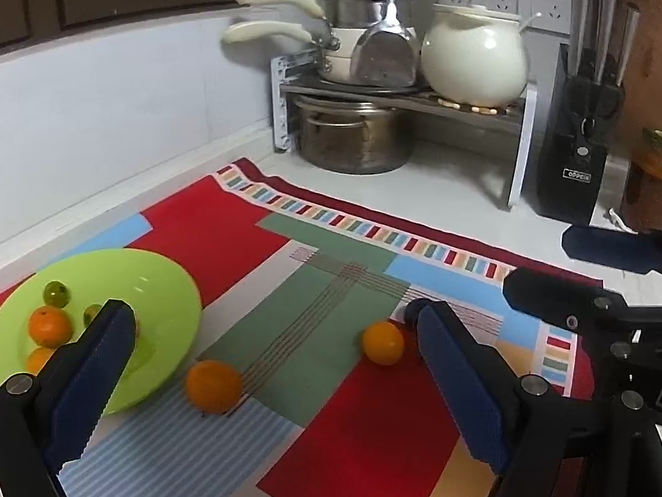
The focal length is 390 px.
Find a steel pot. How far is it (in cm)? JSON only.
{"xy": [349, 138], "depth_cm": 55.2}
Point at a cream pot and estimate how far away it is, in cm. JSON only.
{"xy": [472, 47], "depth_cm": 40.1}
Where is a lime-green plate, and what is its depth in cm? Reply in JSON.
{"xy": [162, 296], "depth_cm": 34.7}
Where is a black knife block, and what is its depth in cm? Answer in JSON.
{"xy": [585, 110], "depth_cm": 33.3}
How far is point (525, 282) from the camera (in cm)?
12.2
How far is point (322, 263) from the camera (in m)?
0.399
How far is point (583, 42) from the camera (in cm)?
31.0
